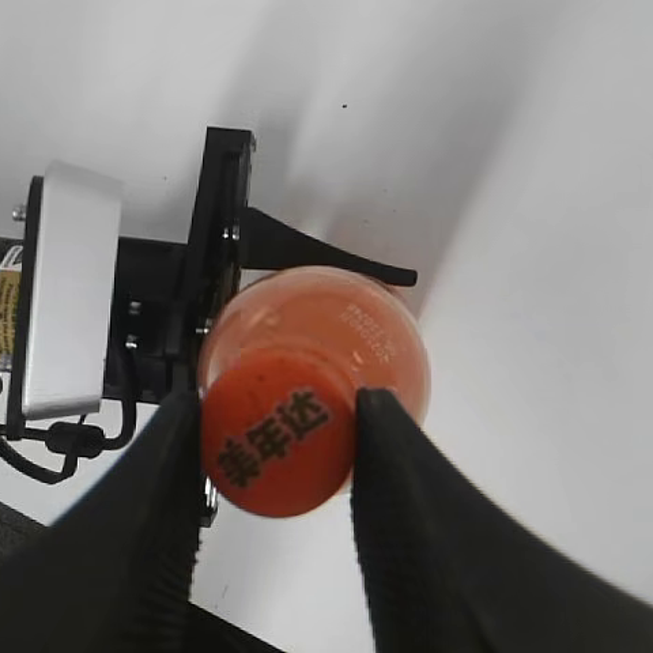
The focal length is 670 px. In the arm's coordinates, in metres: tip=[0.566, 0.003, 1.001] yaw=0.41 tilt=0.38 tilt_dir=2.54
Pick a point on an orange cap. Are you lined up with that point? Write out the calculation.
Orange cap: pixel (276, 411)
Where the gripper would land: (281, 441)
Gap right in the image ≈ 0.000 m
Gap up in the image ≈ 0.007 m
Image right, in the arm's axes = (cos(yaw), sin(yaw)) = (cos(0.41), sin(0.41)) = (0.917, 0.399)
Image up, in the arm's axes = (-sin(yaw), cos(yaw)) = (-0.399, 0.917)
Move = gap right * image right + gap up * image up = 0.000 * (0.917, 0.399) + 0.007 * (-0.399, 0.917) = (-0.003, 0.006) m
Target = tip + move = (0.566, 0.003) + (-0.003, 0.006) = (0.563, 0.009) m
Distance to move = sqrt((-0.003)^2 + 0.006^2) = 0.007 m
Lined up (within 0.02 m)? 0.007 < 0.02, so yes
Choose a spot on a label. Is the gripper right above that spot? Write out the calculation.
Label: pixel (4, 299)
Where the gripper would land: (281, 441)
Gap right in the image ≈ -0.128 m
Gap up in the image ≈ 0.011 m
Image right, in the arm's axes = (cos(yaw), sin(yaw)) = (cos(0.41), sin(0.41)) = (0.917, 0.399)
Image up, in the arm's axes = (-sin(yaw), cos(yaw)) = (-0.399, 0.917)
Move = gap right * image right + gap up * image up = -0.128 * (0.917, 0.399) + 0.011 * (-0.399, 0.917) = (-0.122, -0.041) m
Target = tip + move = (0.566, 0.003) + (-0.122, -0.041) = (0.444, -0.038) m
Distance to move = sqrt((-0.122)^2 + (-0.041)^2) = 0.129 m
Lined up (within 0.02 m)? 0.129 >= 0.02, so no
